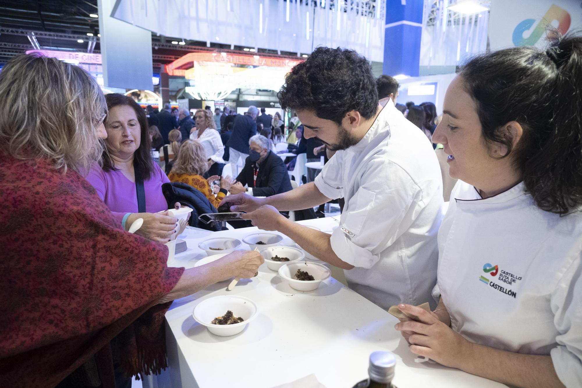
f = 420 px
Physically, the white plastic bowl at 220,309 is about 6.6 inches in length.
